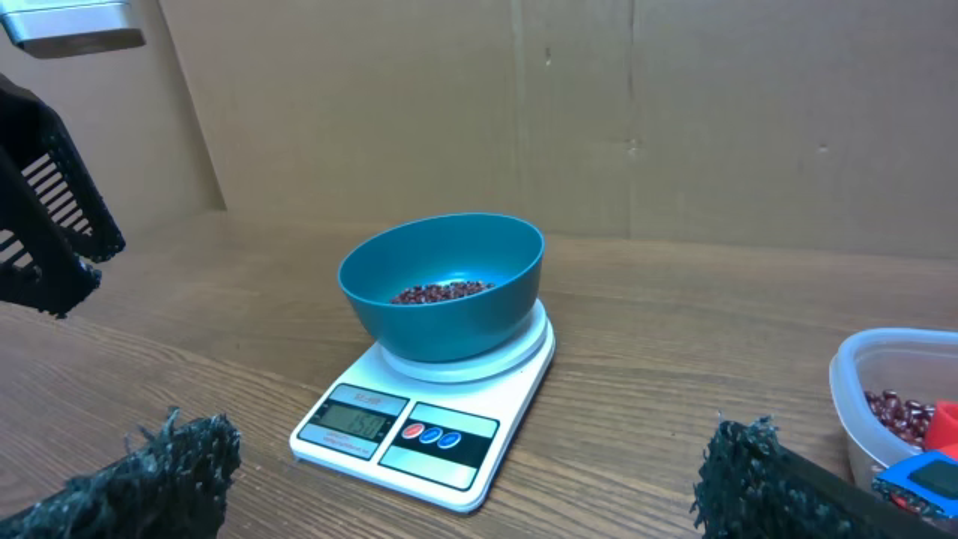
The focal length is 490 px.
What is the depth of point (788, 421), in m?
0.324
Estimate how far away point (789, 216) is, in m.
0.533
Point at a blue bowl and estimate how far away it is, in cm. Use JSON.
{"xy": [484, 247], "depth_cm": 46.2}
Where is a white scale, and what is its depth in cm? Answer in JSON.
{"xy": [410, 425], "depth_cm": 34.0}
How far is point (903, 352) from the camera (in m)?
0.277
